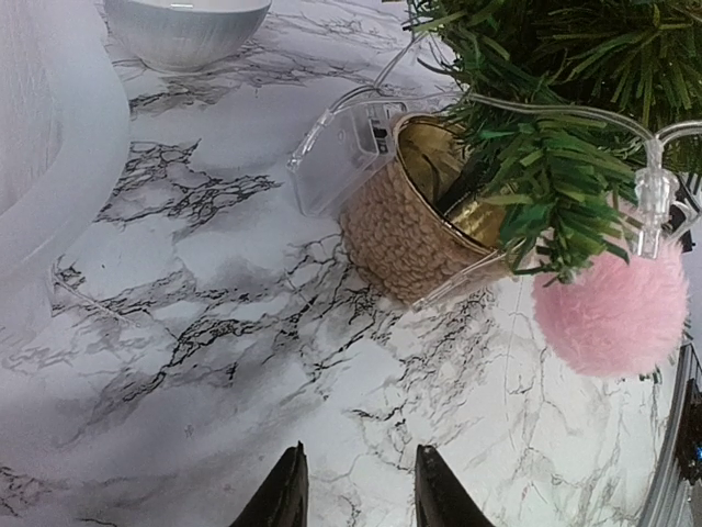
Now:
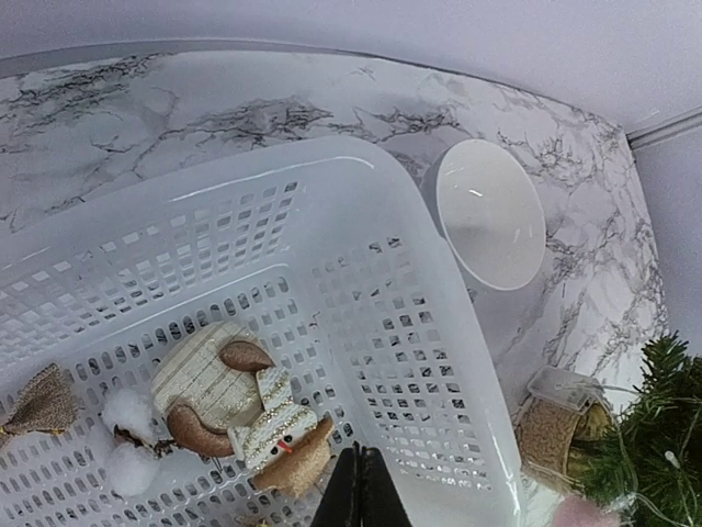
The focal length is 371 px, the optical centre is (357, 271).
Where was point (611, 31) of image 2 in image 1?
out of view
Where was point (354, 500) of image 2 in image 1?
on the gripper
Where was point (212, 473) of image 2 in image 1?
out of view
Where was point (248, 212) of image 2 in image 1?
out of view
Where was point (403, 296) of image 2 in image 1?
out of view
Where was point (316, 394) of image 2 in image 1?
out of view
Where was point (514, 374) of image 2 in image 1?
[313, 181]
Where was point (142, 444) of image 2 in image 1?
out of view
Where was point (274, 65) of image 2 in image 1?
out of view
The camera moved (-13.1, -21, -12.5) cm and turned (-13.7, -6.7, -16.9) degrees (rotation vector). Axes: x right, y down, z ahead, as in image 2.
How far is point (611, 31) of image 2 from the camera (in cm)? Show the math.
Match in image 1: out of view, so can't triangulate
Estimated depth: about 29.3 cm
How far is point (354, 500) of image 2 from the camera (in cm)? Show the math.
Match in image 1: it moves with the camera, so can't triangulate
Estimated depth: about 6.8 cm
